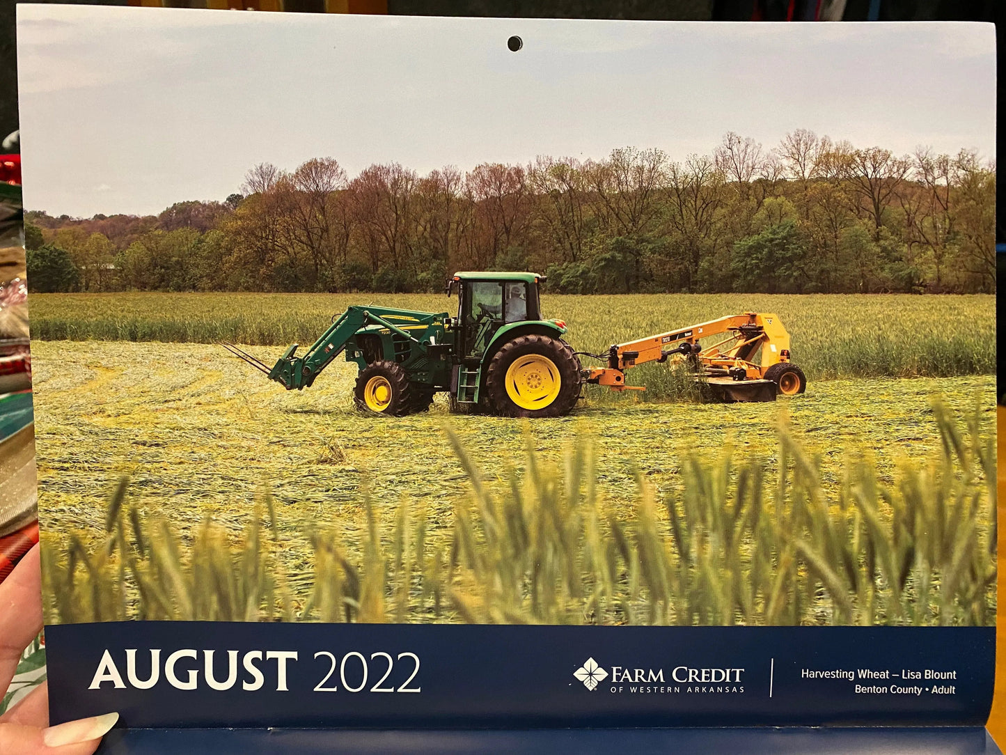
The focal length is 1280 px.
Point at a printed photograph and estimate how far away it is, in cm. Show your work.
Pixel: (511, 315)
Endpoints: (32, 301), (990, 336)
Span in the image = √((990 − 32)² + (336 − 301)²) = 959 px
Actual span ≈ 27.8 cm
Distance = focal length × actual span / span in the image = 1280 × 27.8 / 959 = 37.1 cm
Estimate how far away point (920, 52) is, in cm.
36.8
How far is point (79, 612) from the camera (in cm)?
37.5
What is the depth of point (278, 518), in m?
0.37
